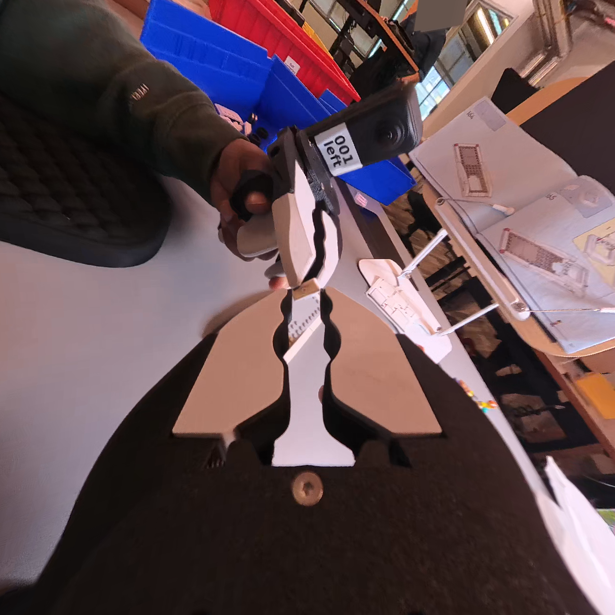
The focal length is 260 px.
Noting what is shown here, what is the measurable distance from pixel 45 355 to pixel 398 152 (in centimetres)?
28.4

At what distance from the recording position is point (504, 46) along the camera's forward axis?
3625 mm

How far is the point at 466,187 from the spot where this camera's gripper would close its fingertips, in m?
0.377

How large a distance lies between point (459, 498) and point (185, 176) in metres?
0.301

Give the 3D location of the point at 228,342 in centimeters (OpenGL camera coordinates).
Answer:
(-2.8, -1.2, -9.1)

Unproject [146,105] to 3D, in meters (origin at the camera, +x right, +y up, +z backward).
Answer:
(-0.143, 0.179, -0.229)

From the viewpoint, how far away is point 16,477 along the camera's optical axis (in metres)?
0.129

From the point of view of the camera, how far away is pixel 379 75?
2806 mm

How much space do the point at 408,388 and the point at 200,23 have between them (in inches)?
21.07

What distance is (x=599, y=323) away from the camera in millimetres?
294

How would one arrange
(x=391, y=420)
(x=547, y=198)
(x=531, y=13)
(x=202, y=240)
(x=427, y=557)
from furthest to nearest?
(x=531, y=13) → (x=547, y=198) → (x=202, y=240) → (x=391, y=420) → (x=427, y=557)

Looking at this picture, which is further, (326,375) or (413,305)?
(413,305)

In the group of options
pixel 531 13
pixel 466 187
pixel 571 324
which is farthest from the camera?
pixel 531 13

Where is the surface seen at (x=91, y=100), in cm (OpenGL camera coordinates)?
(-19.0, 18.3, -22.7)

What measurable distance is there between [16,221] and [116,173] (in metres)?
0.096

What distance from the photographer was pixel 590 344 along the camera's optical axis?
0.295m

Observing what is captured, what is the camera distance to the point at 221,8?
576 mm

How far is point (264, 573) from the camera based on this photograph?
40 mm

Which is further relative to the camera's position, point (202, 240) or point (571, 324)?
point (571, 324)

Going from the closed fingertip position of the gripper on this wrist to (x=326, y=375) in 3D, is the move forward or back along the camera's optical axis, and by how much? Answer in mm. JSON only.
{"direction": "back", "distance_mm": 65}

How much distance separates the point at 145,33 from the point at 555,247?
0.567 metres

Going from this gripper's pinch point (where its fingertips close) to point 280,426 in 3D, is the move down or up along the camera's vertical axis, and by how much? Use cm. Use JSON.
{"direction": "down", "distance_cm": 4.3}

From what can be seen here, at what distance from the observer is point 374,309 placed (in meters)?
0.428

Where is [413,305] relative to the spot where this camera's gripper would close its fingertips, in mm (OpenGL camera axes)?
(207, -4, -358)

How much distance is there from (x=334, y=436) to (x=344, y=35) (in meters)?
4.295

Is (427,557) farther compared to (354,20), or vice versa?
(354,20)

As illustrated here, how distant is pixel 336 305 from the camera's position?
11.2 cm
